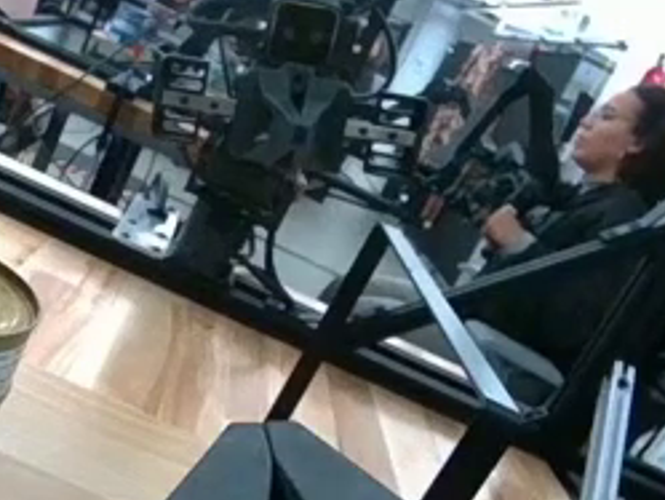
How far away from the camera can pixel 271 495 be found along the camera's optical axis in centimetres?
8.3

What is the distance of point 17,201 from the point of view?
0.701 m

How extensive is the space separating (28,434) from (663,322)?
0.604 metres

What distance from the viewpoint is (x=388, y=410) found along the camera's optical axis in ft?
2.254

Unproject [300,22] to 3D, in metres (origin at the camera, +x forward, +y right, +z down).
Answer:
(0.573, -0.023, -0.145)

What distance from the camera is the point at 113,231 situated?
0.728 m

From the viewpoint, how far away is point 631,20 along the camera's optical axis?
3939mm

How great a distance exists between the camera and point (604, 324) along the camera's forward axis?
793 mm

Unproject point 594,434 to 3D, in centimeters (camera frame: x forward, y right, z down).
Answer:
(75.9, 21.6, 15.6)

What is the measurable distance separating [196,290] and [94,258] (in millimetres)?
91

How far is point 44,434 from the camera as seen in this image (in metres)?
0.338

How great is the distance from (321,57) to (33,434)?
1.093ft

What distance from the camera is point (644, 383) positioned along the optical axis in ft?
2.646

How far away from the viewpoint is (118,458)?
348 millimetres

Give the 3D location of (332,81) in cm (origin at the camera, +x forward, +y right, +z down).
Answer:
(57.7, -0.3, -10.8)
